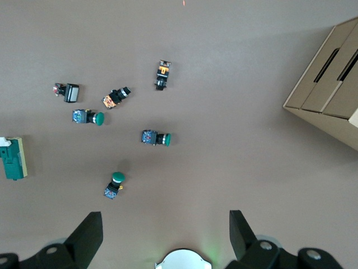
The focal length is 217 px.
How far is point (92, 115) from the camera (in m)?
0.595
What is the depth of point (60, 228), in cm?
70.4
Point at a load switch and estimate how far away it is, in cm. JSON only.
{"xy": [13, 158], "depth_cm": 61.3}
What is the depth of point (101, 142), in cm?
63.7
